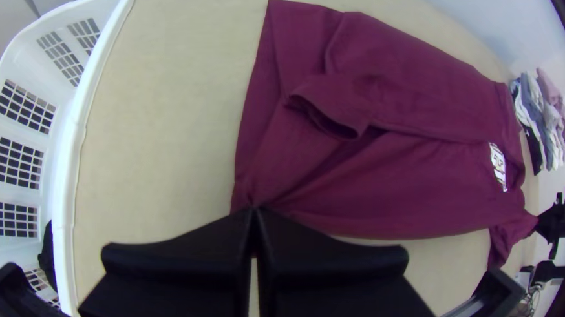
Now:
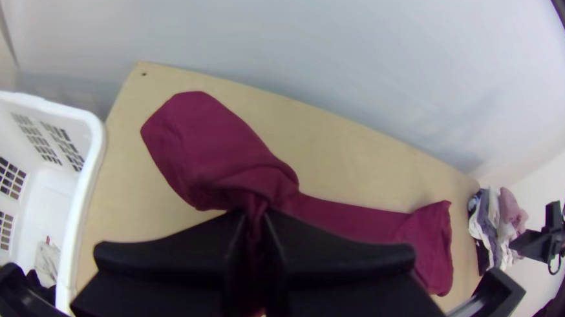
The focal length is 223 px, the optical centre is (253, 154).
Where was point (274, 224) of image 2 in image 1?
on the gripper
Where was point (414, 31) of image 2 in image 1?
out of view
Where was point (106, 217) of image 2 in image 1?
[132, 44]
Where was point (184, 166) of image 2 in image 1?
moved
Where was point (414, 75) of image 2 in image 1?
out of view
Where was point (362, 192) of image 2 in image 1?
[396, 21]
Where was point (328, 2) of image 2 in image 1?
out of view
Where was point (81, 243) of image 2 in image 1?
[101, 76]
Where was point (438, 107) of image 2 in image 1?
out of view
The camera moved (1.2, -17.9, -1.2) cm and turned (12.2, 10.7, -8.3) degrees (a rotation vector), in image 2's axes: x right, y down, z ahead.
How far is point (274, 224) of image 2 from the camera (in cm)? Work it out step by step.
Match in image 1: it moves with the camera, so can't triangulate
Depth by eye ≈ 7.5 cm
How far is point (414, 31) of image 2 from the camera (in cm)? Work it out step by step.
Match in image 1: out of view, so can't triangulate
Depth by eye ≈ 22.5 cm
